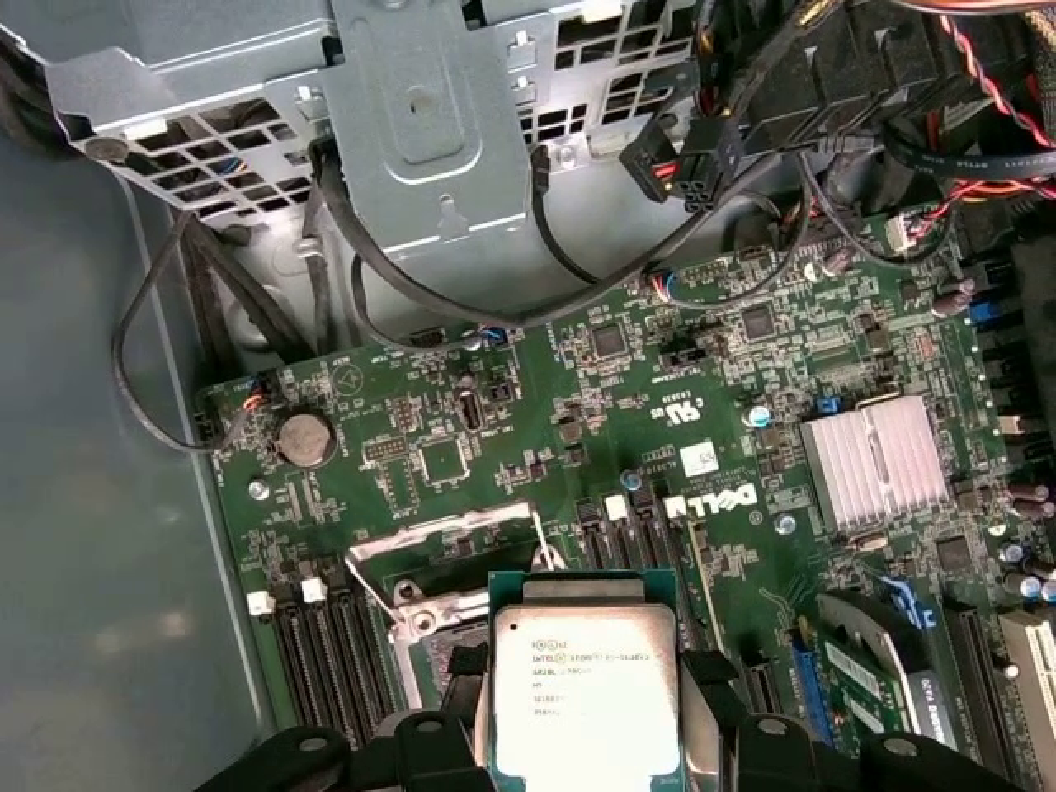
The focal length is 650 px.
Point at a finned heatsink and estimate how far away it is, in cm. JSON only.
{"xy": [873, 464], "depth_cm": 24.2}
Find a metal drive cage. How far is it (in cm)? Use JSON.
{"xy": [446, 150], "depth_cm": 17.2}
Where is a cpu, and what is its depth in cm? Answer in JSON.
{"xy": [588, 695], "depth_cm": 14.6}
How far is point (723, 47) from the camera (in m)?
0.178
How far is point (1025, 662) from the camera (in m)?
0.240
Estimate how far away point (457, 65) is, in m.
0.172
